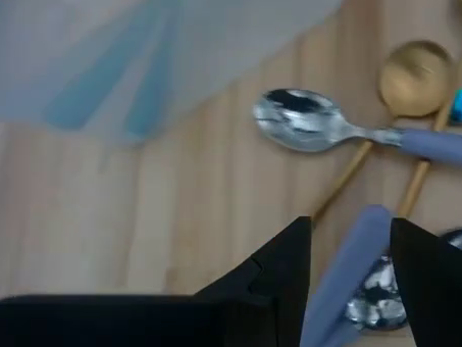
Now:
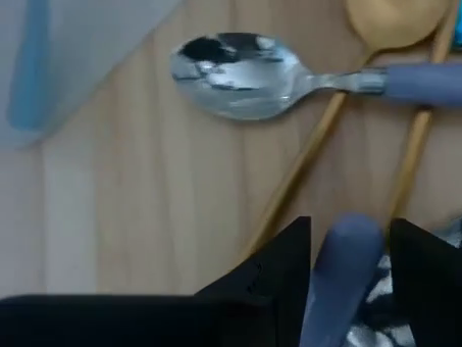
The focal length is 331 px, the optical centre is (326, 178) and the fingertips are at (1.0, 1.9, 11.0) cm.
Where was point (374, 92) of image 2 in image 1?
[393, 144]
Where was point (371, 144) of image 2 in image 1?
[386, 180]
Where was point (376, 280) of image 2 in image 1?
[378, 265]
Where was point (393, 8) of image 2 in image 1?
[410, 90]
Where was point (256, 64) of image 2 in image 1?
[317, 116]
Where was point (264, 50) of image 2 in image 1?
[324, 107]
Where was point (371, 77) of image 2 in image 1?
[392, 134]
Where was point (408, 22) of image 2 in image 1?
[420, 100]
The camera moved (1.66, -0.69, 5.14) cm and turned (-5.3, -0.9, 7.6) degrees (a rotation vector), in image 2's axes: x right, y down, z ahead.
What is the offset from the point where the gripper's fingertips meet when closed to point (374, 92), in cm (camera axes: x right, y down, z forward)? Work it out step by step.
Same point in image 1: (393, 144)
Lens distortion: small
Without the rotation = (393, 144) rotated by (5.3, 0.9, -7.6) degrees = (392, 103)
Disparity in x = 392 - 374 = 18 px
Pixels from centre = 392 - 326 = 66 px
Depth = (focal length · move right - pixels from centre · move ahead) / disparity = (331 · 1.66 - 66 · 5.14) / 18 = (549.46 - 339.24) / 18 = 210.22 / 18 = 11.7 cm
Right of the camera = (x - centre x) · depth / focal length = (374 - 326) · 11.7 / 331 = 1.7 cm
Down from the camera = (y - centre y) · depth / focal length = (92 - 178) · 11.7 / 331 = -3.0 cm
From the fingertips = (right, down, depth) - fingertips = (1.7, -3.0, 11.7) - (1.0, 1.9, 11.0) = (0.7, -4.9, 0.7) cm
Between the fingers? no
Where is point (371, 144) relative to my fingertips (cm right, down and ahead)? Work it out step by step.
Same point in image 1: (386, 180)
Lens distortion: small
Without the rotation = (386, 180) rotated by (5.3, 0.9, -7.6) degrees = (389, 141)
Disparity in x = 389 - 371 = 18 px
Pixels from centre = 389 - 326 = 63 px
Depth = (focal length · move right - pixels from centre · move ahead) / disparity = (331 · 1.66 - 63 · 5.14) / 18 = (549.46 - 323.82) / 18 = 225.64 / 18 = 12.5 cm
Right of the camera = (x - centre x) · depth / focal length = (371 - 326) · 12.5 / 331 = 1.7 cm
Down from the camera = (y - centre y) · depth / focal length = (144 - 178) · 12.5 / 331 = -1.3 cm
From the fingertips = (right, down, depth) - fingertips = (1.7, -1.3, 12.5) - (1.0, 1.9, 11.0) = (0.7, -3.2, 1.5) cm
Between the fingers? no
